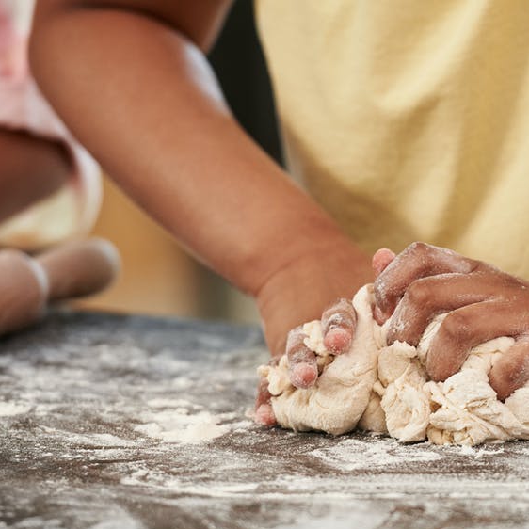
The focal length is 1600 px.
Operator: What's the distance from my viewpoint to the rolling pin handle?
Robot: 112.9 cm
